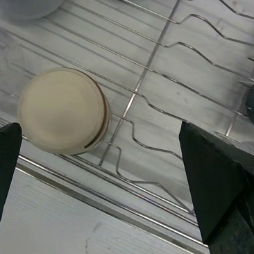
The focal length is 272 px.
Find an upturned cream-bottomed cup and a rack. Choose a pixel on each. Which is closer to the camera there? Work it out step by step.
Upturned cream-bottomed cup: pixel (63, 109), depth ≈ 20.1 cm
Rack: pixel (163, 42), depth ≈ 32.2 cm
Comparison: 20.1 < 32.2
Closer: upturned cream-bottomed cup
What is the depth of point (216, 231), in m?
0.10
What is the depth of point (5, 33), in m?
0.26
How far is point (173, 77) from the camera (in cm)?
31.8
